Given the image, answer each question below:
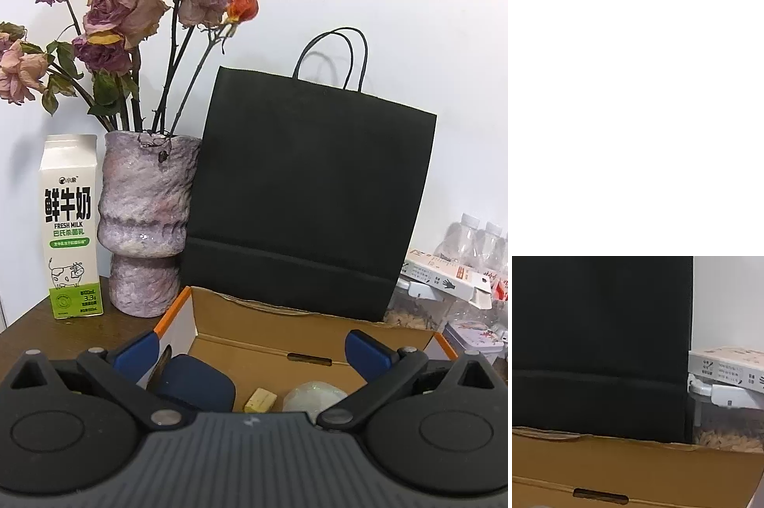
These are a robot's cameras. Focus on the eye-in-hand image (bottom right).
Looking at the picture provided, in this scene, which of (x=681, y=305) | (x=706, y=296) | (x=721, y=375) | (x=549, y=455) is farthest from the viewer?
(x=706, y=296)

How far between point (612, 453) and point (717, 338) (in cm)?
18.9

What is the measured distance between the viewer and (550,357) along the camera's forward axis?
13.09 inches

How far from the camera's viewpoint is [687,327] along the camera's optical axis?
0.292 meters

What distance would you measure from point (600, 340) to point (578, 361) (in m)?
0.030

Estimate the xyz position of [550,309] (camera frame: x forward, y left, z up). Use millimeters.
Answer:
(321, 82, 71)

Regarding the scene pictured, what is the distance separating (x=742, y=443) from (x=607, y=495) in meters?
0.145

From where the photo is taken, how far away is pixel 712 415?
32.9 cm

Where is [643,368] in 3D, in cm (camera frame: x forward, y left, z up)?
(31.2, -0.5, 1.2)

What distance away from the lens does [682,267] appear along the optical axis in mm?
279

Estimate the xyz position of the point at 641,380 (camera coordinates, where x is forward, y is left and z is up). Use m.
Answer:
(0.315, -0.003, 0.002)

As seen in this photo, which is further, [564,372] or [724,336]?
[724,336]

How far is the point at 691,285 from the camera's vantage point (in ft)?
0.924

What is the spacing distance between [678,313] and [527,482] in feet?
0.776

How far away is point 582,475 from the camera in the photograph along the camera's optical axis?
342mm

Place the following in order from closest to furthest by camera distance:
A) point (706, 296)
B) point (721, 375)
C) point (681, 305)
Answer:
point (681, 305)
point (721, 375)
point (706, 296)

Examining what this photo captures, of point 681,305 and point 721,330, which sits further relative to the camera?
point 721,330

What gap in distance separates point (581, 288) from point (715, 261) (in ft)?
0.561

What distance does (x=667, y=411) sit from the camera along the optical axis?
1.037 feet

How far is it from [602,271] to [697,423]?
0.166 metres

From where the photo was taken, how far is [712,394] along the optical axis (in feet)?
1.002

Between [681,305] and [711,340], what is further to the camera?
[711,340]

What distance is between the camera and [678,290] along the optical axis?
285mm
